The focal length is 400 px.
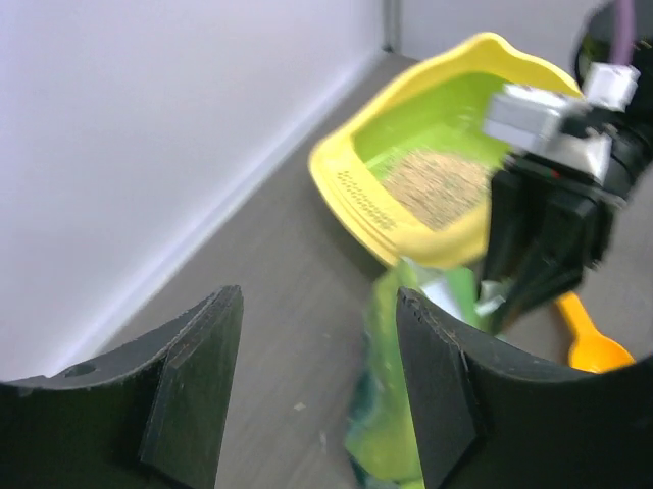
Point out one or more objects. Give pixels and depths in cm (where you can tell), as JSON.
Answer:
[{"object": "pouch", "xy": [393, 418]}, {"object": "litter box", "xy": [342, 168], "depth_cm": 55.1}]

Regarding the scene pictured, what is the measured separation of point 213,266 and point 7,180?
0.27 metres

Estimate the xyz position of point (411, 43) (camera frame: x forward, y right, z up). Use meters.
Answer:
(0.828, 0.175, 0.424)

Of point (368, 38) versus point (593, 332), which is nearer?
point (593, 332)

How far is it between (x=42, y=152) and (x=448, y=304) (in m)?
0.44

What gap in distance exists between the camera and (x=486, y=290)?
0.30 m

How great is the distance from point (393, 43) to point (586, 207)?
2.395 feet

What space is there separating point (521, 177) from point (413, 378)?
0.640ft

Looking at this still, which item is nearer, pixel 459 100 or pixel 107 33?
pixel 107 33

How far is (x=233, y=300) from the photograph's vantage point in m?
0.14

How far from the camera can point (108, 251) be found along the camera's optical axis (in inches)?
21.69

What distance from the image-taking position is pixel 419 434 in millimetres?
116

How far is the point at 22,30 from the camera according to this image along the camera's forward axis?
1.212 ft

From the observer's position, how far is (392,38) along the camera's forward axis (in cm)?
83.4

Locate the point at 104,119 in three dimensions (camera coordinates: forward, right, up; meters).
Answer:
(0.465, -0.261, 0.149)

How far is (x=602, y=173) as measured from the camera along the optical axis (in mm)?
251

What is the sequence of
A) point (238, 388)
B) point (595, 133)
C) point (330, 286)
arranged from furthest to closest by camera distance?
point (330, 286), point (238, 388), point (595, 133)

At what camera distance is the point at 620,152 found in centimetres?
26.5
